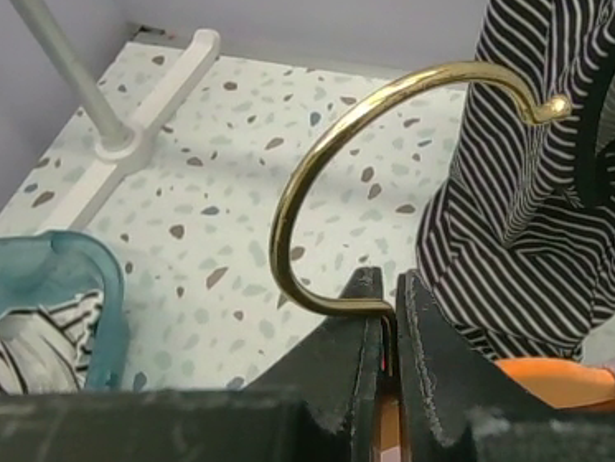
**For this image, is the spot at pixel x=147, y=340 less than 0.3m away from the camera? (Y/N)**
N

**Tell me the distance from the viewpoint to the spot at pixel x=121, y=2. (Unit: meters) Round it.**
About 0.88m

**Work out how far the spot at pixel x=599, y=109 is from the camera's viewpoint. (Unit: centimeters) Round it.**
About 30cm

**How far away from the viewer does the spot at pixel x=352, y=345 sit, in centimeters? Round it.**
About 10cm

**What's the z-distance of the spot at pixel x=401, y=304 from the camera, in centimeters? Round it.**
About 12cm

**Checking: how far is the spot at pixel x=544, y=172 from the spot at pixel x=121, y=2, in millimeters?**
About 702mm

